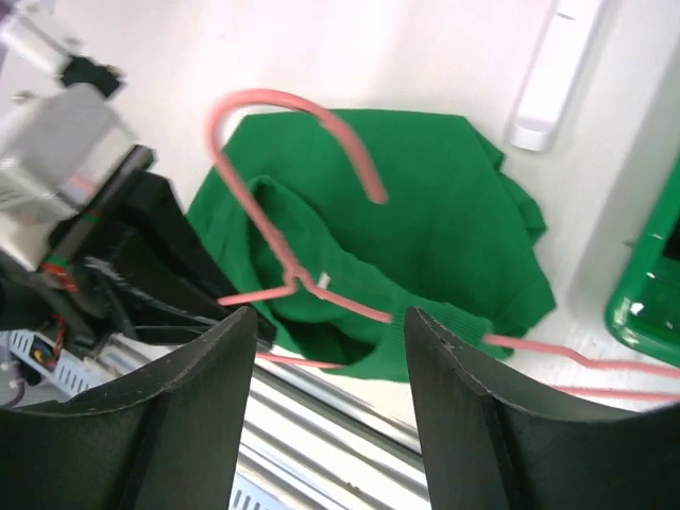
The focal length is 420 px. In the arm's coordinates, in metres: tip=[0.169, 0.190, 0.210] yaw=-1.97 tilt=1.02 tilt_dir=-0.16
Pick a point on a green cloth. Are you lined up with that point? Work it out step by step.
Green cloth: at (444, 250)
Spot straight below the gripper: (424, 306)
Gap right in the picture: about 0.021 m
Gap up in the picture: about 0.041 m
Picture right, in the arm's axes = (cos(yaw), sin(yaw)) = (cos(-1.97), sin(-1.97)) = (-0.389, -0.921)
Picture up, in the arm's axes = (-sin(yaw), cos(yaw)) = (0.921, -0.389)
Move = gap right * picture right + gap up * picture up = 0.021 * (-0.389, -0.921) + 0.041 * (0.921, -0.389) = (0.030, -0.035) m
New position = tip + move = (0.169, 0.190) + (0.030, -0.035) = (0.199, 0.155) m
Distance to move = sqrt(0.030^2 + (-0.035)^2) = 0.046 m
Lined up (within 0.02 m)? 0.046 >= 0.02, so no
